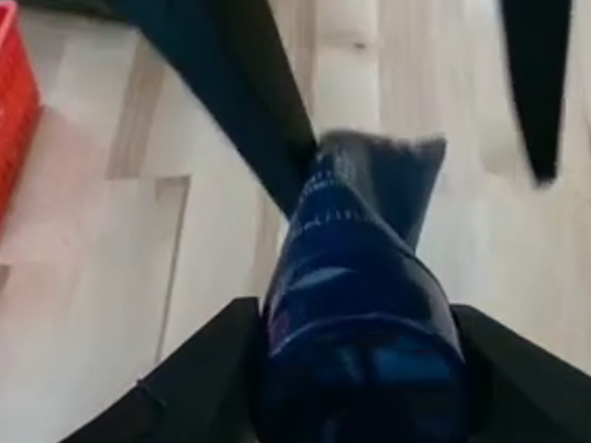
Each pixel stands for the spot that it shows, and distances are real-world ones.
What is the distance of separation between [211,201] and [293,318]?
0.729ft

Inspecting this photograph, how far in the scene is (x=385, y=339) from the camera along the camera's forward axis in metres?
0.079

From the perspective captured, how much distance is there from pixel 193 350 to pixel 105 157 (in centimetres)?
25.7

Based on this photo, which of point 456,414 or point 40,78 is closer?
point 456,414

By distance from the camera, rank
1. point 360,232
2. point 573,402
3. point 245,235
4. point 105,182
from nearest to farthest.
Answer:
point 573,402, point 360,232, point 245,235, point 105,182

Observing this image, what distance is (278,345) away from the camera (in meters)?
0.082

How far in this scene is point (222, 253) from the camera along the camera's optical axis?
0.287 meters

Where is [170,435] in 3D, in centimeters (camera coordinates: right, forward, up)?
(-1.2, 6.5, -2.1)

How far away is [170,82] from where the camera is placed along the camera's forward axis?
346mm

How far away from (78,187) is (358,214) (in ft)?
0.793

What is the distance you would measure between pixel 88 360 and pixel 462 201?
16.5 centimetres

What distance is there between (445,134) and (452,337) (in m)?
0.229

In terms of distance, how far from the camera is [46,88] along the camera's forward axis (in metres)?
0.360

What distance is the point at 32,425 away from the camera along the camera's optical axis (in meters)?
0.260

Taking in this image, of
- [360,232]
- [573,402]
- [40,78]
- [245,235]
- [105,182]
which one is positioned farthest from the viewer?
[40,78]

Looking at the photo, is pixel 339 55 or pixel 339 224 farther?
pixel 339 55

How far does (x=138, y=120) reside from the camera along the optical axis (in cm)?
33.6

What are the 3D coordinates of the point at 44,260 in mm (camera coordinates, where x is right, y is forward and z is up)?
(-112, 300, -17)

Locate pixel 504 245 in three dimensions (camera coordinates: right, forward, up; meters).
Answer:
(0.082, 0.267, -0.009)

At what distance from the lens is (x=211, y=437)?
0.223 feet

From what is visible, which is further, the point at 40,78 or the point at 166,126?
the point at 40,78

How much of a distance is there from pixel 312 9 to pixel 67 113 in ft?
0.457

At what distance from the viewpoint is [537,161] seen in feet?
0.369
